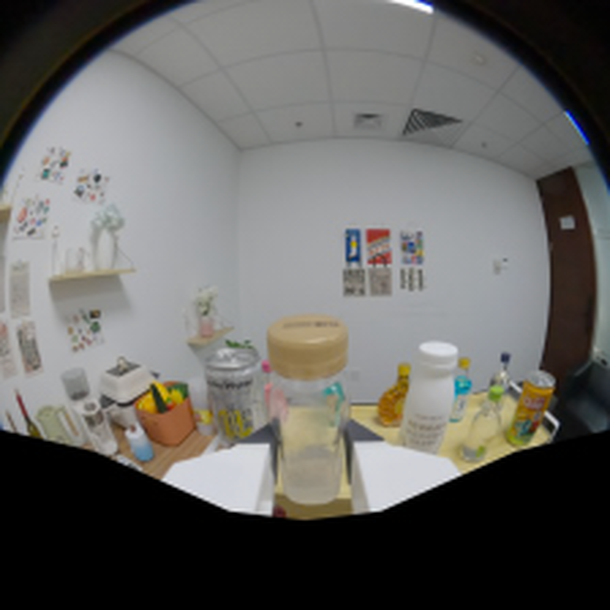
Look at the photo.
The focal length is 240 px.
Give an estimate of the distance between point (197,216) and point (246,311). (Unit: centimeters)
101 centimeters
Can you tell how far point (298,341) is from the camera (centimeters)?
8 centimeters
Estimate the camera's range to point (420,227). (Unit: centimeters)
181 centimeters
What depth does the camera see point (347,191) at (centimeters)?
187 centimeters
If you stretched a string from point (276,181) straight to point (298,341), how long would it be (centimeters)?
221 centimeters
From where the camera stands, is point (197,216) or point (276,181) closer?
point (197,216)
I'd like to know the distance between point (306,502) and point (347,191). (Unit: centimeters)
212 centimeters
